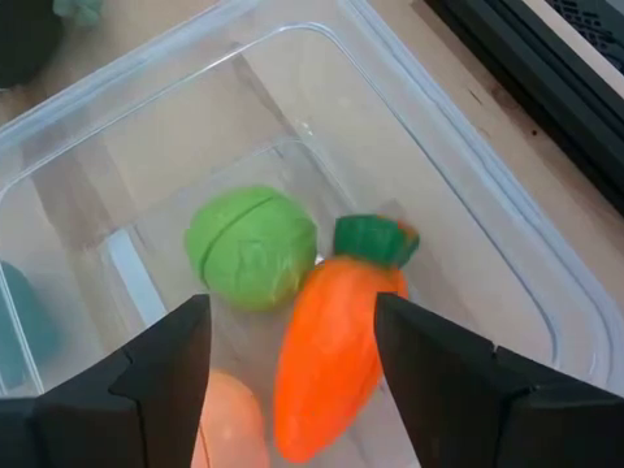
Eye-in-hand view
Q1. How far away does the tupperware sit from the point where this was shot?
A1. approximately 21.7 cm

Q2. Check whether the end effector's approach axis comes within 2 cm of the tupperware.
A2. nope

